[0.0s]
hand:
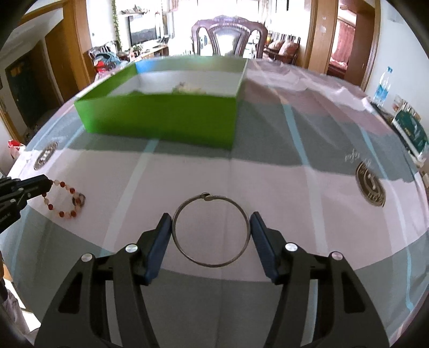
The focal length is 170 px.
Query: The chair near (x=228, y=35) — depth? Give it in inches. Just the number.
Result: 27.6
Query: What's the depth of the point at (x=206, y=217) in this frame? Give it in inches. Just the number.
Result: 5.9
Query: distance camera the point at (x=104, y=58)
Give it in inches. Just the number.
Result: 73.8
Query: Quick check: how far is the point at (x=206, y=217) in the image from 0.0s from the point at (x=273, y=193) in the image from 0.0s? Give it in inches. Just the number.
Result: 2.9
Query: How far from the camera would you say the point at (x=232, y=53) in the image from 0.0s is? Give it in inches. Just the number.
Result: 30.6
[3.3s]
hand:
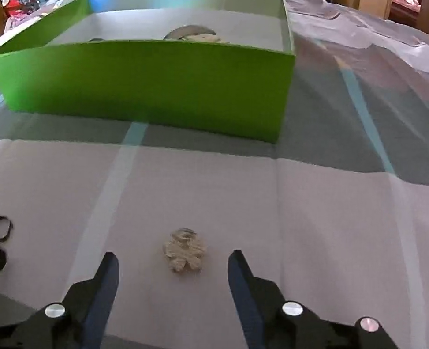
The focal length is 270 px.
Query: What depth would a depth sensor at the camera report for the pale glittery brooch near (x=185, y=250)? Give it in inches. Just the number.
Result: 5.6
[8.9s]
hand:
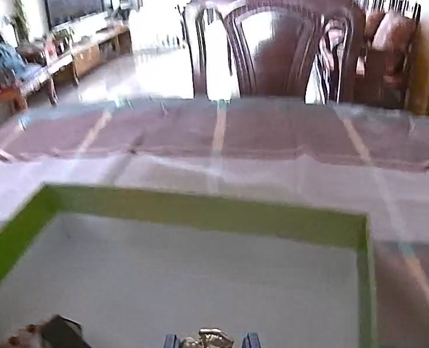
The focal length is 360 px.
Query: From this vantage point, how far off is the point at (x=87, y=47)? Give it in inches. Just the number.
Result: 146.1
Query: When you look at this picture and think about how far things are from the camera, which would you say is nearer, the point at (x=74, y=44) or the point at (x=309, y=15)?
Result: point at (x=309, y=15)
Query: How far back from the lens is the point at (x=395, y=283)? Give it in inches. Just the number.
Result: 10.6
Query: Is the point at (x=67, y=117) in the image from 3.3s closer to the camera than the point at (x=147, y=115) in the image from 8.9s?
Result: yep
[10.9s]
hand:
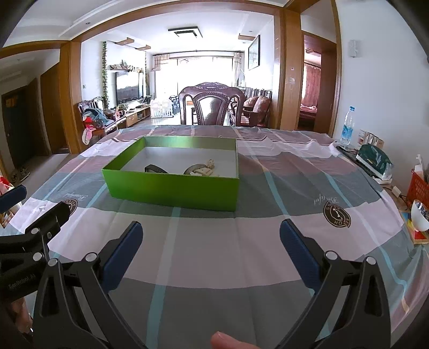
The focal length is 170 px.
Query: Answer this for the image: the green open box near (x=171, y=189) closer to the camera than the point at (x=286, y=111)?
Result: yep
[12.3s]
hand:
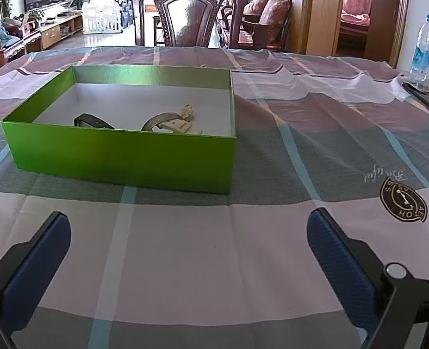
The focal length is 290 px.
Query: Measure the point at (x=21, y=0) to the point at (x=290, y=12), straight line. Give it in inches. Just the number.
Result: 143.1
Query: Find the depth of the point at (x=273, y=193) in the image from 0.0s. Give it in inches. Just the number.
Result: 6.5
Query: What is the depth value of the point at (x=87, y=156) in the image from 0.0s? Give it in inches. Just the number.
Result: 8.1
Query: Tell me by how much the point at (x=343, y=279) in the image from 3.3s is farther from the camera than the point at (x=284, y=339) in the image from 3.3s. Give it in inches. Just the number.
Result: 2.7
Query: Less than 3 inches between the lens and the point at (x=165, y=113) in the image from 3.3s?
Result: nope
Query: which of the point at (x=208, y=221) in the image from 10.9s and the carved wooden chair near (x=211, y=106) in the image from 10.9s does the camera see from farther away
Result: carved wooden chair near (x=211, y=106) in the image from 10.9s
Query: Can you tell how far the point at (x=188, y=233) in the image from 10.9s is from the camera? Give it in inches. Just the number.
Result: 10.1
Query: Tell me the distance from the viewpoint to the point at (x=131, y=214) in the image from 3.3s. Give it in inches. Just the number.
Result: 6.2
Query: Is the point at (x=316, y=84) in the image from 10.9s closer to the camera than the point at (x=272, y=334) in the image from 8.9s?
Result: nope
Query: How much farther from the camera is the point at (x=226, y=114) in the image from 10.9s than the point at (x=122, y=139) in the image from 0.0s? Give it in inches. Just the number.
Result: 33.5
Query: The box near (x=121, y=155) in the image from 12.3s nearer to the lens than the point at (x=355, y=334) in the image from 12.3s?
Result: nope
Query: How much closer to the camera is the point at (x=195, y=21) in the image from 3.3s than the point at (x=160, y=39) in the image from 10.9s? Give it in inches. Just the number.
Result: 118.3
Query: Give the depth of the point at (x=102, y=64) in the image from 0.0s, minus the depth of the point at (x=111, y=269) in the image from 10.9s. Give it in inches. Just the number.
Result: 72.2
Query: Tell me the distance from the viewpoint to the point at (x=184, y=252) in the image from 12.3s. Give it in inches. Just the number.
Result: 9.8
